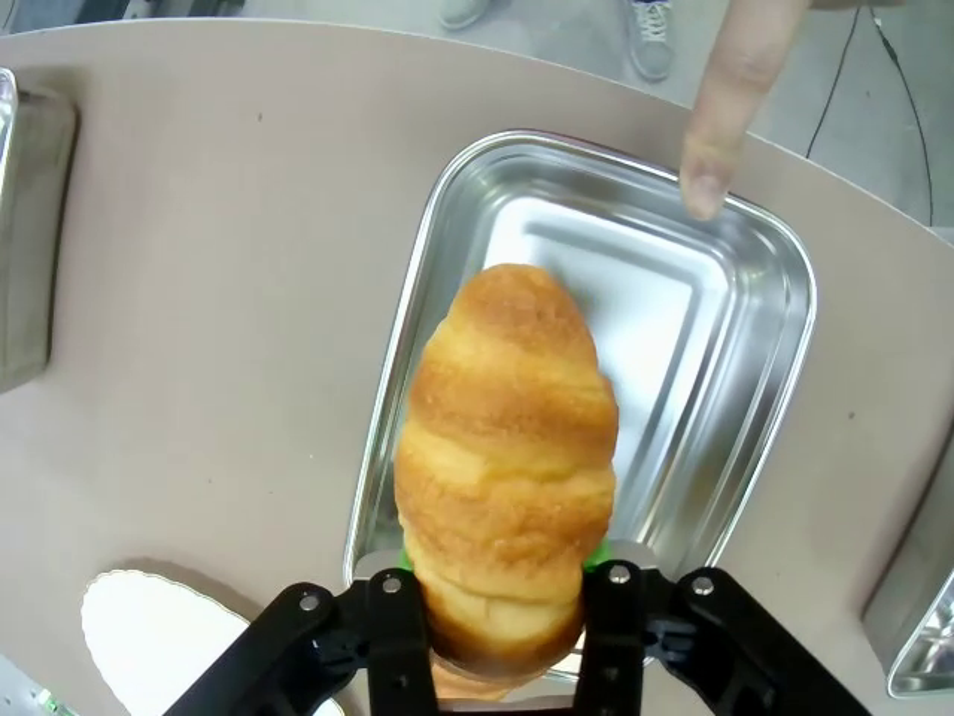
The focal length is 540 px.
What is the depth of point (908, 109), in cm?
88.3
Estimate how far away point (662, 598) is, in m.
0.102
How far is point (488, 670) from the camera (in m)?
0.104
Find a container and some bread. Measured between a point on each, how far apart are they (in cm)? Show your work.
Container: at (671, 336), depth ≈ 20.5 cm
Bread: at (507, 440), depth ≈ 9.7 cm
Difference across the image ≈ 7.7 cm
Depth difference = 20.5 − 9.7 = 10.8 cm
Straight-line distance = √(difference across the image² + depth difference²) = √(7.7² + 10.8²) = 13.3 cm
